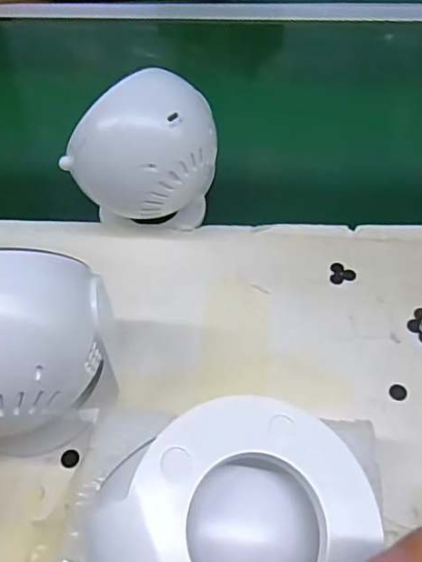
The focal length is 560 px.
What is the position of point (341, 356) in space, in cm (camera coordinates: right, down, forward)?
(8.4, 4.8, 36.3)

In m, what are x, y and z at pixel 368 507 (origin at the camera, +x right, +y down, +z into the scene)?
(0.054, 0.077, 0.196)

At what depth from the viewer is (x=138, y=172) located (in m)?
0.365

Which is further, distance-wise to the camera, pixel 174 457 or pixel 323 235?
pixel 323 235

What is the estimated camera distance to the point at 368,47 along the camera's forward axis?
1.166 meters

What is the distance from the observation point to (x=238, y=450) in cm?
19.6

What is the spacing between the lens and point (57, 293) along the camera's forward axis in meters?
0.269

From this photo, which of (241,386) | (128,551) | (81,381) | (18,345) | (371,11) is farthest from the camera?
(371,11)

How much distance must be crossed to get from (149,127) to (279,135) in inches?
36.62

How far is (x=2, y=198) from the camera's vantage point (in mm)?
1380

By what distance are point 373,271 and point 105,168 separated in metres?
0.205

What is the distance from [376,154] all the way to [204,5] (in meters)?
0.661

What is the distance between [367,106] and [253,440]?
3.823ft

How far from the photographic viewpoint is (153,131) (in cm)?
35.4

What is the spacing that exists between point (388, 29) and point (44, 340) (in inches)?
45.05

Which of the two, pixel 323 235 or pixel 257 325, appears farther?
pixel 323 235

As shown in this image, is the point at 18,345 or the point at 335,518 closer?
the point at 335,518

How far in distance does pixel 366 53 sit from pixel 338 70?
0.218 ft

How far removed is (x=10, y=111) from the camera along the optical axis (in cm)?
128.7

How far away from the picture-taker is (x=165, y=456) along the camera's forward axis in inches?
7.46

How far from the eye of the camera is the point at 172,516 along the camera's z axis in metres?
0.181

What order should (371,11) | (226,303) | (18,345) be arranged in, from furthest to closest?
(371,11) → (226,303) → (18,345)

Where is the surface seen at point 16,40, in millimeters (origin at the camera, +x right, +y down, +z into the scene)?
(-433, -536, 1203)
